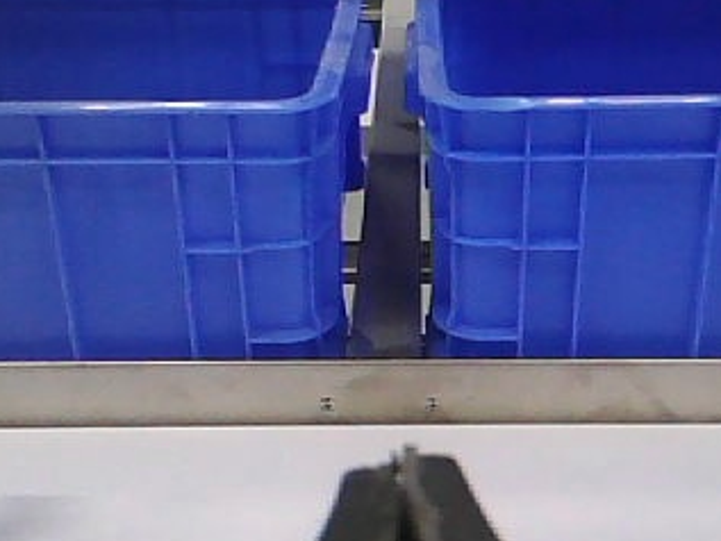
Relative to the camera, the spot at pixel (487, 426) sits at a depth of 59.1 centimeters.
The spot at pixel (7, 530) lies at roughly 51.4 centimeters from the camera.
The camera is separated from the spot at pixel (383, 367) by 58.8 centimeters.
